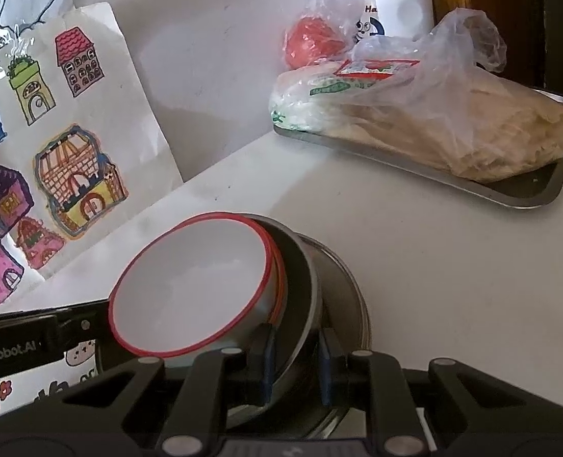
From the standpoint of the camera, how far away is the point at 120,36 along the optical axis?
303 millimetres

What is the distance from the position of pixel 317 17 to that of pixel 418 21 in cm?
11.1

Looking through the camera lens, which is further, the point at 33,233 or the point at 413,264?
the point at 33,233

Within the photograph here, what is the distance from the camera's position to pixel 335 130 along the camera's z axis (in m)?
0.356

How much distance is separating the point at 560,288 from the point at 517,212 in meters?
0.074

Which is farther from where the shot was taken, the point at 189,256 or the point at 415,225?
the point at 415,225

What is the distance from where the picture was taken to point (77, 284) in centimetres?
32.7

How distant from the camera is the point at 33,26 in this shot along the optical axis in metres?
0.251

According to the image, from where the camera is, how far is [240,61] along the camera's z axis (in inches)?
15.37

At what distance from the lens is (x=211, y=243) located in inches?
6.99

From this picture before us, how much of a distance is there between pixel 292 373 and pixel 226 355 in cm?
5.2

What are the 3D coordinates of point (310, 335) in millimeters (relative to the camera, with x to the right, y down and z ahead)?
(11, 41, 139)

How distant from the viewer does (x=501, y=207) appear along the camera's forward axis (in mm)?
247

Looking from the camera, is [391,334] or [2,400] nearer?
[391,334]

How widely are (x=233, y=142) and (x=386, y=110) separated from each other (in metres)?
0.190

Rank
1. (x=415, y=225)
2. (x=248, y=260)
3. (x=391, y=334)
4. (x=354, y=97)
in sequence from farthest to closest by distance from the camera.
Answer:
(x=354, y=97), (x=415, y=225), (x=391, y=334), (x=248, y=260)

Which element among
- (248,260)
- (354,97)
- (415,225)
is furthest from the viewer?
(354,97)

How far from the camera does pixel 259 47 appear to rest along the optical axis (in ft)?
1.293

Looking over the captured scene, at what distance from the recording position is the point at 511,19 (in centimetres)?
41.2

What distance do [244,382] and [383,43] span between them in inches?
13.86

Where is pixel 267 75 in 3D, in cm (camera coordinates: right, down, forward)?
(-1.7, -17.9, 41.5)

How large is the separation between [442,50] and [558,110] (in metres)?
0.112

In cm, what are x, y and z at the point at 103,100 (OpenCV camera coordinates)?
(-17.4, -12.6, 32.6)
